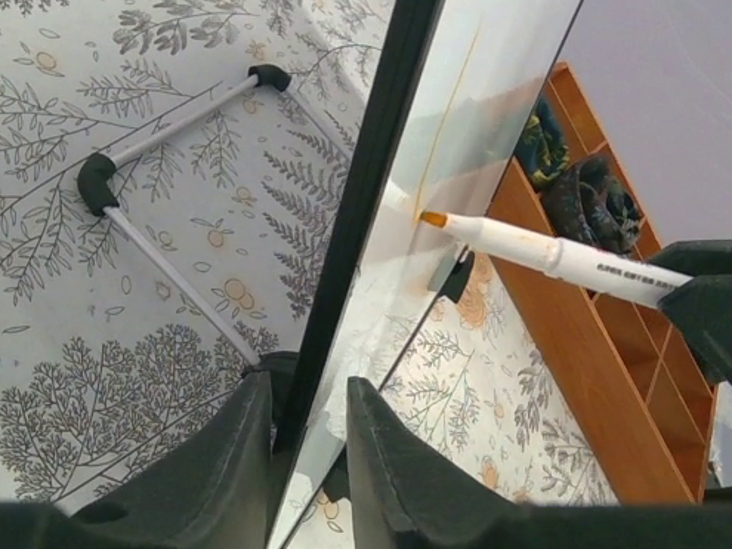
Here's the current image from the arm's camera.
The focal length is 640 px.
### To slide the thin white support leg @ (116, 215) away from the marker @ (638, 281), which way do I push it, left or right, from the camera's view?
Left

### Would telling the robot to swing its gripper rightward in the camera frame send it toward it or away from it, with respect to the marker @ (638, 281)?
Toward it

### Reading the photo right to left like a line of Arabic text, do you come to the thin white support leg @ (116, 215) after or before the photo's centre?
After

